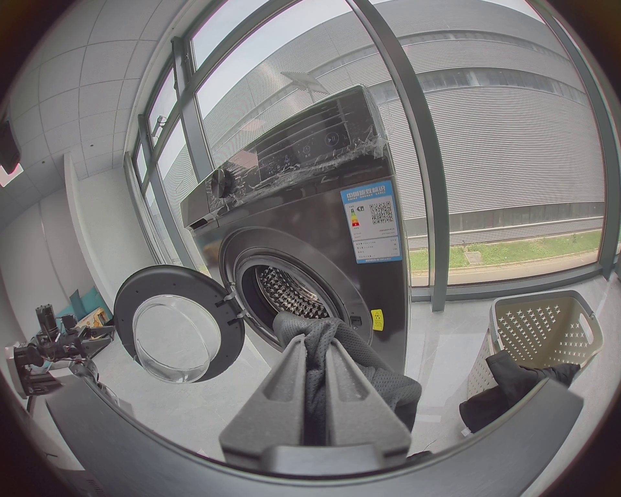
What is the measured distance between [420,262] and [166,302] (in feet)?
3.640

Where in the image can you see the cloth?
(316, 343)

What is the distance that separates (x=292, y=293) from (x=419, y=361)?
0.612m

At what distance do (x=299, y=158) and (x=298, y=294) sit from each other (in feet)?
1.663

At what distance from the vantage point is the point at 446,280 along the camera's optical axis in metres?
0.657

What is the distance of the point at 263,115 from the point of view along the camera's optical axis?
862mm

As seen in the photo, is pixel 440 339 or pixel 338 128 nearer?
pixel 338 128

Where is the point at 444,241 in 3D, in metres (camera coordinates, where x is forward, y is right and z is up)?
(0.604, 0.567, 0.025)

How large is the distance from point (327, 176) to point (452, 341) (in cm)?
86.6

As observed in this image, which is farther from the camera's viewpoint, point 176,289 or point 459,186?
point 459,186

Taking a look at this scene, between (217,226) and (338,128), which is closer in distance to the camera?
(338,128)

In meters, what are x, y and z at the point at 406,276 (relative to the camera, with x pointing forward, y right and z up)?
(0.227, 0.140, -0.043)

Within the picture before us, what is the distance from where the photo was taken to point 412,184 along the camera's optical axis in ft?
2.213

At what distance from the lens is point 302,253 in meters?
0.301

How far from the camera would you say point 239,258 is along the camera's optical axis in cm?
41.0

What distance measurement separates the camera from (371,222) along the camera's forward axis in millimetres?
217

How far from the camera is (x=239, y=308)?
52.1 centimetres

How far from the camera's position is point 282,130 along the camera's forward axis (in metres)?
0.217
